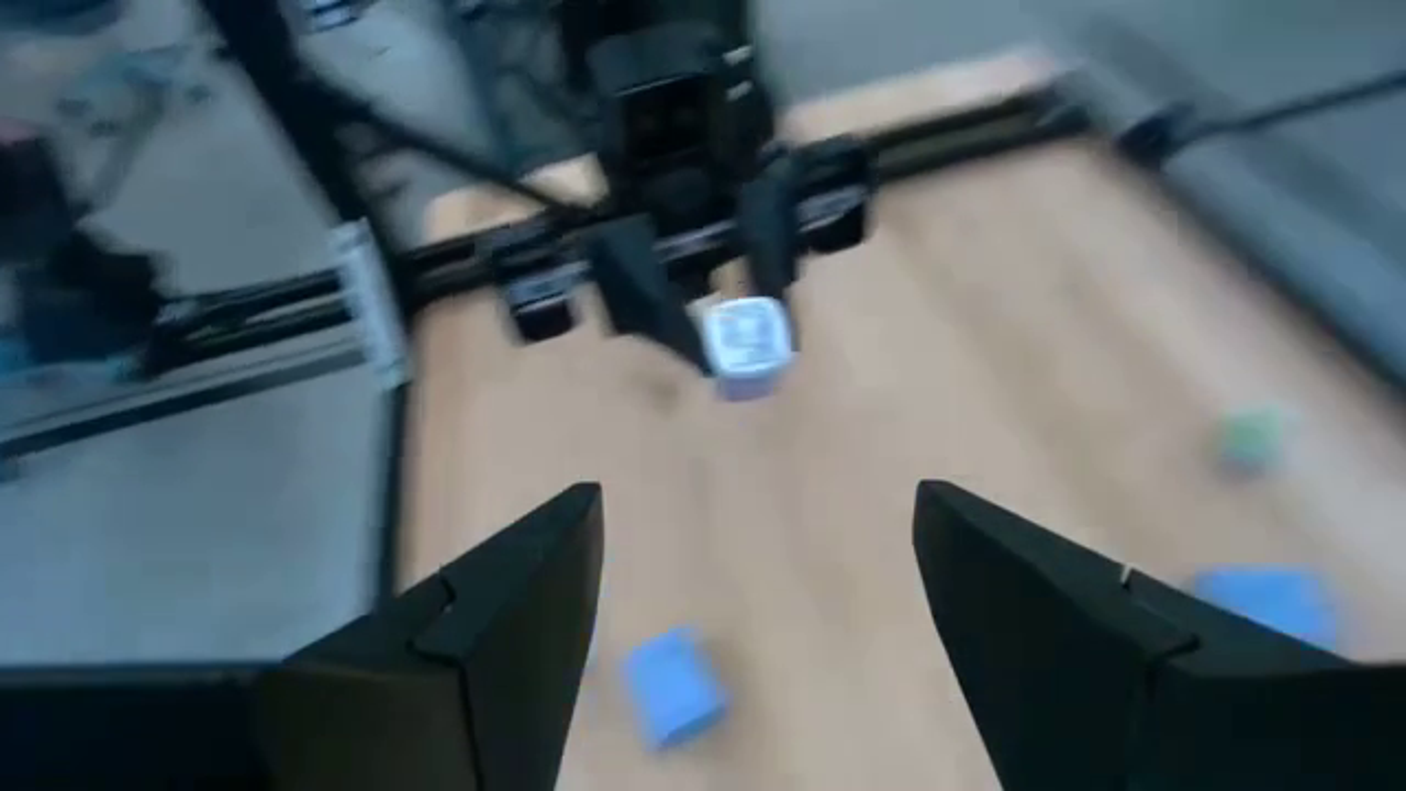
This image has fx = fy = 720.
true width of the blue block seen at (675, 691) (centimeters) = 4.9
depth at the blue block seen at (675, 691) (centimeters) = 42.0
